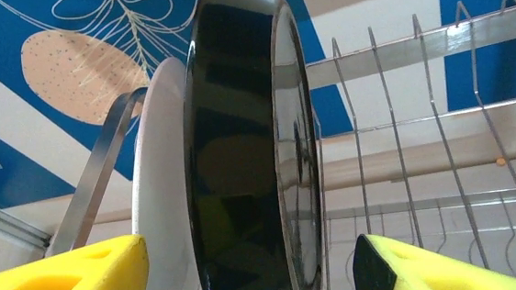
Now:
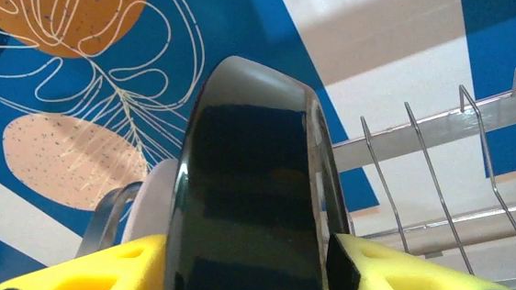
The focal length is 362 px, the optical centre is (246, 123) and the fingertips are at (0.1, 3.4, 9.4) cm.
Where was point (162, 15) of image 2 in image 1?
out of view
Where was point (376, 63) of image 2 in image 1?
out of view
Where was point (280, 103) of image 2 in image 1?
[257, 7]
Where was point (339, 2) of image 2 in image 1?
out of view
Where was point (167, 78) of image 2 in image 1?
[172, 2]
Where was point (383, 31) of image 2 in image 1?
out of view
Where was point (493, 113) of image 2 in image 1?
[442, 41]
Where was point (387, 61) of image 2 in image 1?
out of view
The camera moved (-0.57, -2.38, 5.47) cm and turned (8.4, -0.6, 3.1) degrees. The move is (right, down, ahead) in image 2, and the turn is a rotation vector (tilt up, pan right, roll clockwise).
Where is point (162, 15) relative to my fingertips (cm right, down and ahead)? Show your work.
In image 1: out of view, so can't triangulate
Estimated depth ≈ 29.5 cm
Right of the camera = (x - centre x) * depth / focal length = (162 - 246) * 29.5 / 362 = -6.8 cm
Down from the camera = (y - centre y) * depth / focal length = (15 - 123) * 29.5 / 362 = -8.8 cm
From the fingertips = (right, down, depth) - fingertips = (-6.8, -8.8, 29.5) - (0.1, 3.4, 9.4) = (-6.9, -12.2, 20.1) cm
If I closed now, would that point be between the fingertips? no
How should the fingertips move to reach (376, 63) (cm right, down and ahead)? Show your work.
In image 1: out of view, so can't triangulate
Estimated depth ≈ 31.9 cm
Right of the camera = (x - centre x) * depth / focal length = (376 - 246) * 31.9 / 362 = 11.5 cm
Down from the camera = (y - centre y) * depth / focal length = (63 - 123) * 31.9 / 362 = -5.3 cm
From the fingertips = (right, down, depth) - fingertips = (11.5, -5.3, 31.9) - (0.1, 3.4, 9.4) = (11.4, -8.7, 22.5) cm
If I closed now, would that point be between the fingertips? no
